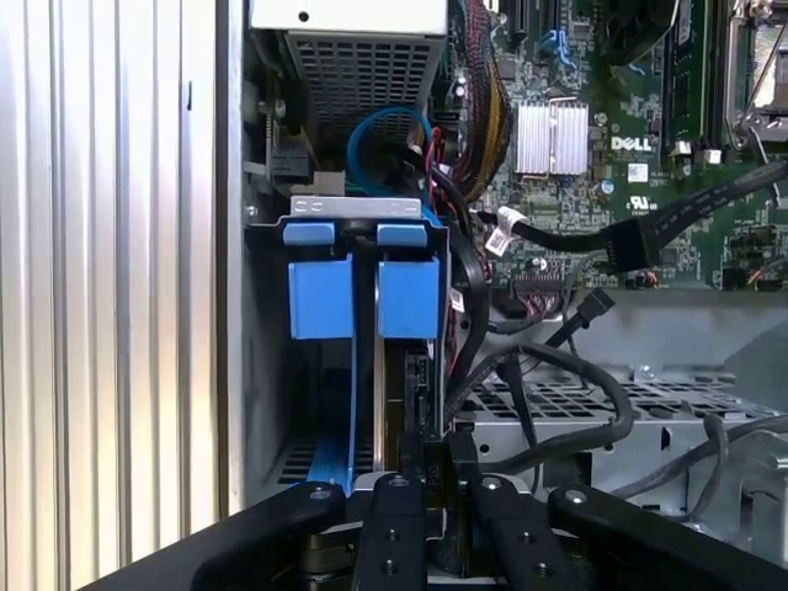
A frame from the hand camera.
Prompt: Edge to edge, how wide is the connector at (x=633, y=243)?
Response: 1.4 centimeters.

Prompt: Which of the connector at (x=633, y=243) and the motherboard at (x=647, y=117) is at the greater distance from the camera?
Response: The motherboard.

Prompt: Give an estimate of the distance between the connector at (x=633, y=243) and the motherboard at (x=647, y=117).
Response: 22.0 centimeters.

